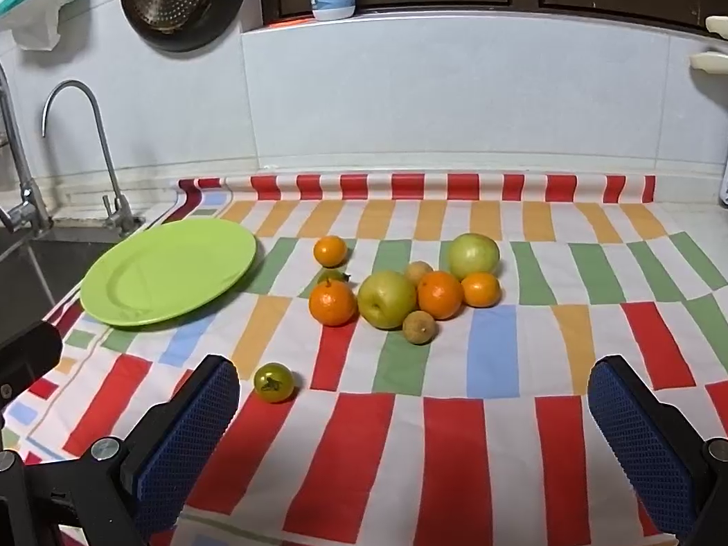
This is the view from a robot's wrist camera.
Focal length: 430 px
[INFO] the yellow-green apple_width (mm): 47
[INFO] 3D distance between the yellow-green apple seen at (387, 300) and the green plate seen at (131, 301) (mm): 286
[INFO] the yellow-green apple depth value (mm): 341
